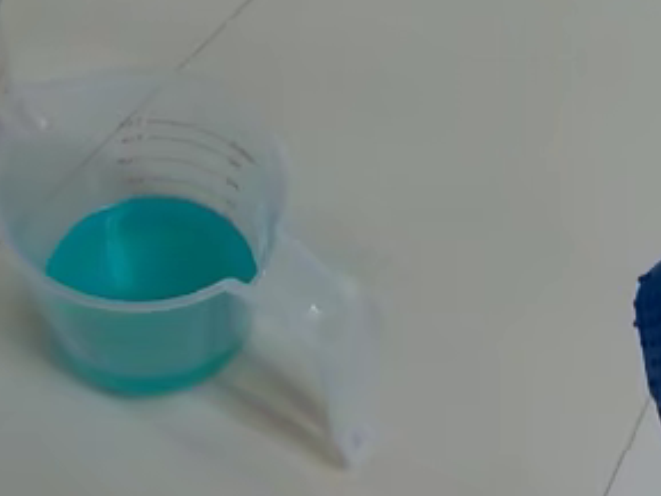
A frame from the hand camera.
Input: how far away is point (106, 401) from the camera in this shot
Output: About 34 centimetres
